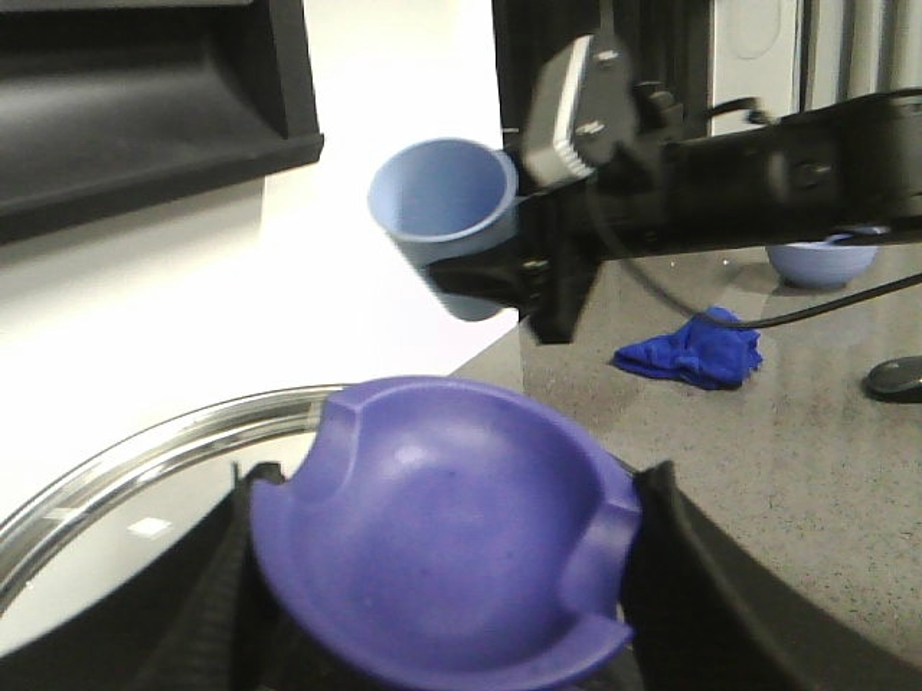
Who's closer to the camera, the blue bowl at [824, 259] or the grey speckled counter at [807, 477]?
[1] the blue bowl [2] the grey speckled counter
2
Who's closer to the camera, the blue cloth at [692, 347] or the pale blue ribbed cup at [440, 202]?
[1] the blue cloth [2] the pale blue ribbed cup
2
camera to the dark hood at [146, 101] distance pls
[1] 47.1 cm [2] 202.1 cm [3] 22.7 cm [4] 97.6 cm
1
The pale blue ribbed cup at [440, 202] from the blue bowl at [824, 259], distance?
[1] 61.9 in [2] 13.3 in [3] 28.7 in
3
